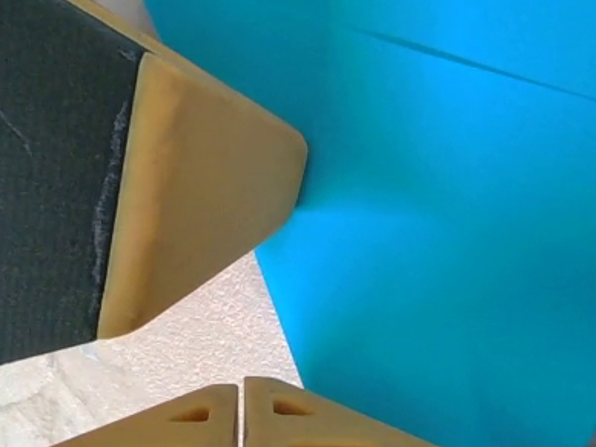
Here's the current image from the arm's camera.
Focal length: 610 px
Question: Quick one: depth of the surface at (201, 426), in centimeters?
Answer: 7.6 centimeters

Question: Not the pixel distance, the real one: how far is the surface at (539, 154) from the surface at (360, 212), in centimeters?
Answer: 2.8 centimeters

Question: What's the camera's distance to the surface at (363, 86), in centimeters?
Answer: 9.0 centimeters

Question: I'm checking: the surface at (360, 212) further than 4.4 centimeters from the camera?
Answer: yes

